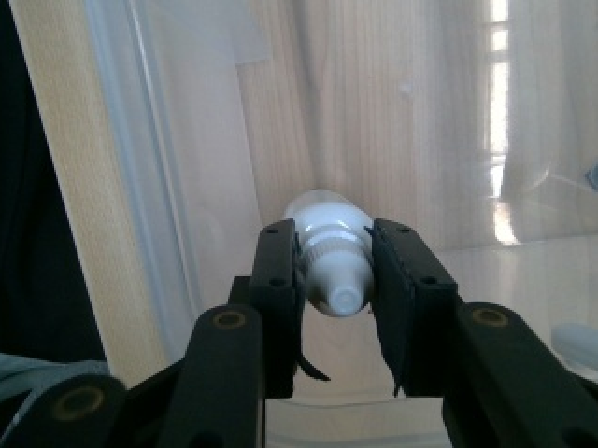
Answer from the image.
Query: Please tell me the depth of the surface at (284, 62) as seen from the camera.
Result: 16.6 centimeters
Query: Depth to the surface at (331, 260), please.
Result: 9.2 centimeters
Query: How far do you reckon the surface at (62, 58) is from the surface at (561, 338)?
Result: 25.7 centimeters
Query: Compute the depth of the surface at (561, 338) in camera coordinates.
Result: 19.2 centimeters
Query: Quick one: depth of the surface at (62, 58)?
Result: 16.9 centimeters
Query: Would you say the surface at (270, 170) sits under 41 centimeters away from the camera? True or false?
Result: true
